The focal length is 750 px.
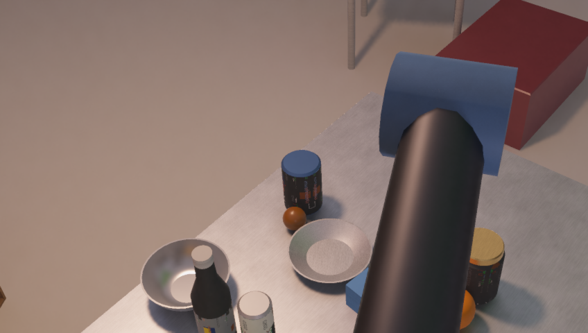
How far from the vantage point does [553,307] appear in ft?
4.12

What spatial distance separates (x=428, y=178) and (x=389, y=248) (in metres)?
0.06

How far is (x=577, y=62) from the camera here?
2587 mm

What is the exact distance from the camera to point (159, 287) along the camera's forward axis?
1.31 meters

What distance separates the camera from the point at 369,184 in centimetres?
149.3

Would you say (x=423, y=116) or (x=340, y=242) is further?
(x=340, y=242)

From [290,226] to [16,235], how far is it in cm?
127.0

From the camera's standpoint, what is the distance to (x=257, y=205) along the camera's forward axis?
1466 millimetres

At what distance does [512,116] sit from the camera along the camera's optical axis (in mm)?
2427

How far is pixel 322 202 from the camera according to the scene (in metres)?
1.45

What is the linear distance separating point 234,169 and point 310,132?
30.9 centimetres

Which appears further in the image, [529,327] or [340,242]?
[340,242]

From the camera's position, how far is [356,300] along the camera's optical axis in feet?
4.09

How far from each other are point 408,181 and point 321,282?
761 mm

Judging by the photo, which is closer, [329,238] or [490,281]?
[490,281]

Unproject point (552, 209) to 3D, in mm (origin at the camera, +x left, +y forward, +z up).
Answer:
(-486, 1417, -81)

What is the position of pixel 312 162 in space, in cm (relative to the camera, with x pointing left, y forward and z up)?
(-3.4, 138.6, 0.7)
